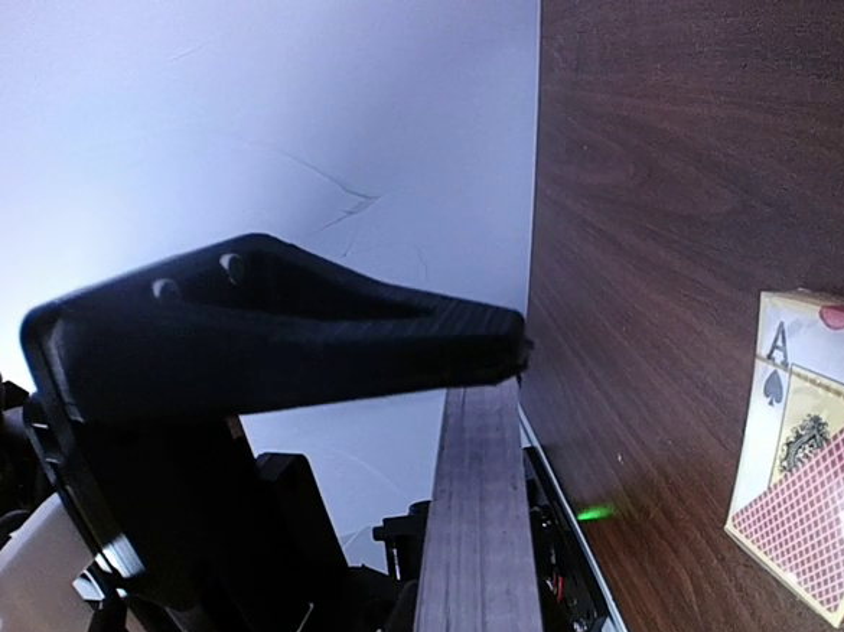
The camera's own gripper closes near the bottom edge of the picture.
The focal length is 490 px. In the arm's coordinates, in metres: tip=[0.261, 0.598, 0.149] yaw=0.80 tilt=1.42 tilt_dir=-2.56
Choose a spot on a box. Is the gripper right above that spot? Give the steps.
Box: pixel (828, 486)
Spot straight below the gripper: (836, 515)
Offset right in the image ≈ -0.006 m
Offset up in the image ≈ 0.007 m
Image right, in the arm's axes = (cos(yaw), sin(yaw)) = (cos(0.80), sin(0.80)) = (0.697, 0.717)
Image up, in the arm's axes = (-sin(yaw), cos(yaw)) = (-0.717, 0.697)
Move = offset right * image right + offset up * image up = -0.006 * (0.697, 0.717) + 0.007 * (-0.717, 0.697) = (-0.009, 0.001) m
Goal = tip + move = (0.261, 0.598) + (-0.009, 0.001) = (0.252, 0.599) m
Distance to move = sqrt((-0.009)^2 + 0.001^2) = 0.009 m
Lined up (within 0.02 m)? 0.009 < 0.02, so yes
